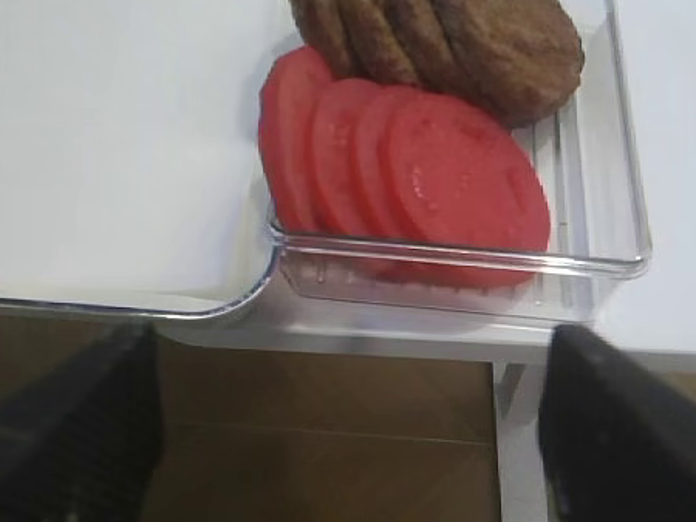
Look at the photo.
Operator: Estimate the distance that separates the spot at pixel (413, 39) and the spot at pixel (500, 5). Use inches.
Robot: About 1.5 inches, straight-line.
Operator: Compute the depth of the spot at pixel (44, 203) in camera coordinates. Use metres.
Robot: Looks like 0.330 metres.
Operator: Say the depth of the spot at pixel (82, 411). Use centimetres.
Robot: Looks like 9.3 centimetres.
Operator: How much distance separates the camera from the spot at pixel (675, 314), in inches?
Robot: Looks like 11.8 inches.
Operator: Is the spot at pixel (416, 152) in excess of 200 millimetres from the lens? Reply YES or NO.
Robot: YES
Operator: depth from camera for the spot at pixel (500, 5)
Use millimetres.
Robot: About 308 millimetres from the camera.
